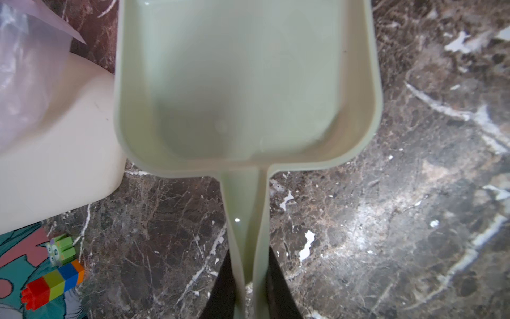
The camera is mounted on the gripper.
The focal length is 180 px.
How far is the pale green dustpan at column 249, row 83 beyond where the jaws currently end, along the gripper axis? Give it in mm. About 51mm along the axis.
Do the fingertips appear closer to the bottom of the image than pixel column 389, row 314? No.
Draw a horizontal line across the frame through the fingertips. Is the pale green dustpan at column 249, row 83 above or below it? The pale green dustpan at column 249, row 83 appears above the fingertips in the frame.
